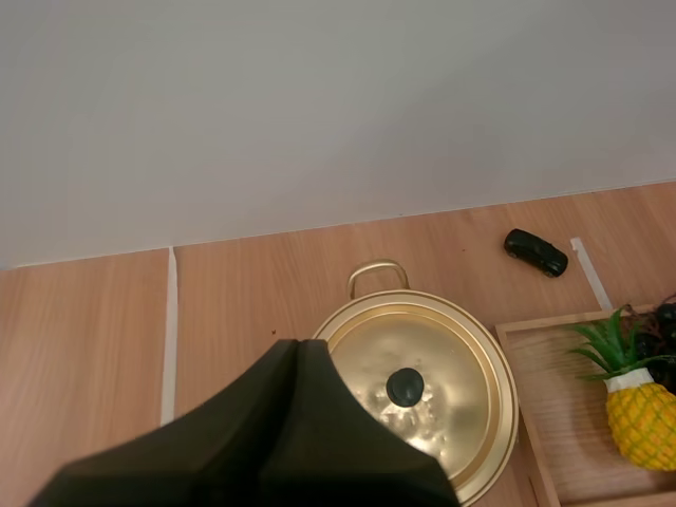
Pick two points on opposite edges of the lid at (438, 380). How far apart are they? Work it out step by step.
Physical size ≈ 16.8 cm
Opposite edges: (350, 296), (511, 451)
Apparent size = sqrt((511 - 350)^2 + (451 - 296)^2) = 223 px
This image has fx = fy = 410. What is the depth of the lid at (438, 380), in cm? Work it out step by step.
Depth = focal length * physical size / apparent size = 410 * 16.8 / 223 = 30.9 cm
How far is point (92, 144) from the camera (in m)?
0.321
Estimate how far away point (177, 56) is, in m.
0.264
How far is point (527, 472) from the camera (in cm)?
35.5
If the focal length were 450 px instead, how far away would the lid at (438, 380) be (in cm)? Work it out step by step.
Depth = focal length * physical size / apparent size = 450 * 16.8 / 223 = 33.9 cm
